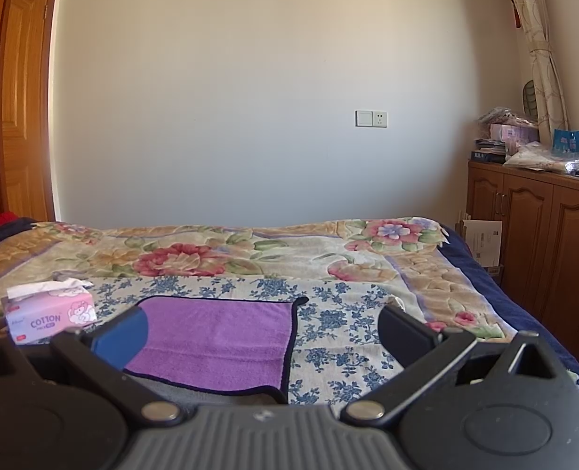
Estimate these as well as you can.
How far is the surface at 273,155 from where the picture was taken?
around 178.7 centimeters
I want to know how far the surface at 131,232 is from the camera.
around 109.9 centimeters
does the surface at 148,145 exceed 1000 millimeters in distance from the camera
yes
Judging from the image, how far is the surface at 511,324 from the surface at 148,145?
around 185.3 centimeters
